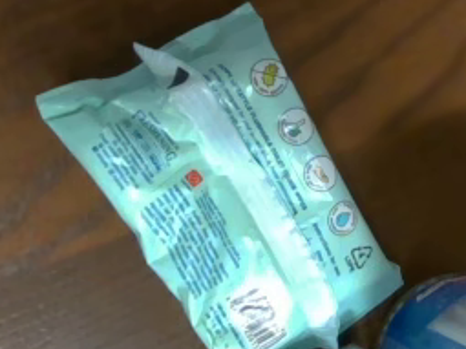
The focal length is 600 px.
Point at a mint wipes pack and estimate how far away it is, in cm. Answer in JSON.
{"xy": [187, 132], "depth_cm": 20.0}
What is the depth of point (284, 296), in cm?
21.9
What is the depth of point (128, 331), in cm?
22.8
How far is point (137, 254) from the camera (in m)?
0.23
